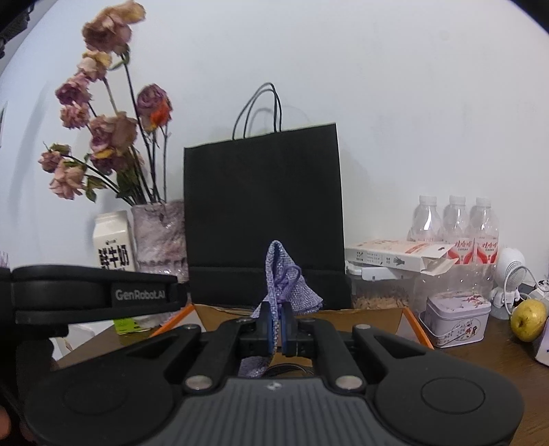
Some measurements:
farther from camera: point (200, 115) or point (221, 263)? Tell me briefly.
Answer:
Point (200, 115), I'd say.
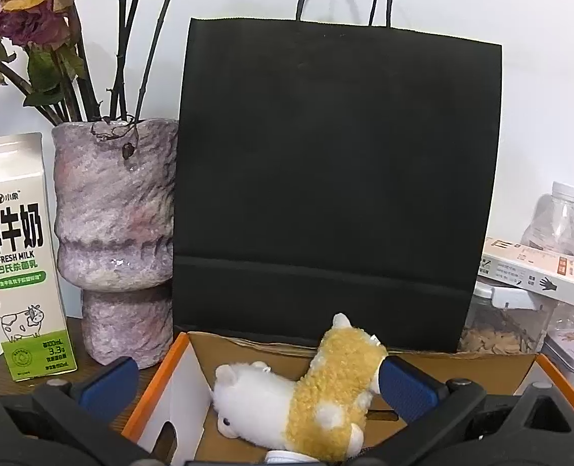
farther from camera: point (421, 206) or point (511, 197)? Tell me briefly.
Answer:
Point (511, 197), I'd say.
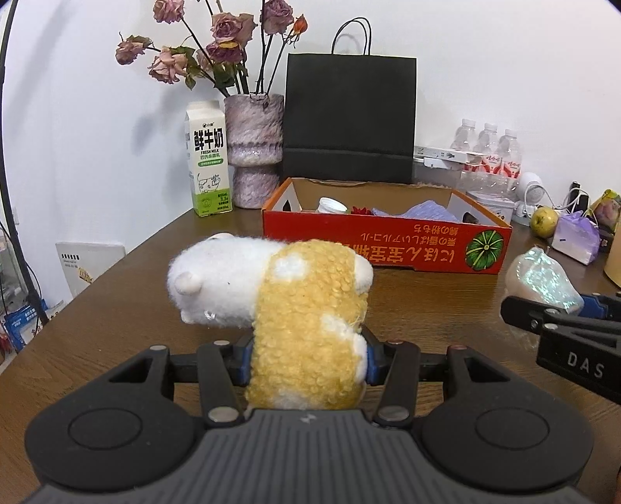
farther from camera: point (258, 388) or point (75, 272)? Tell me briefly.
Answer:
Point (75, 272), I'd say.
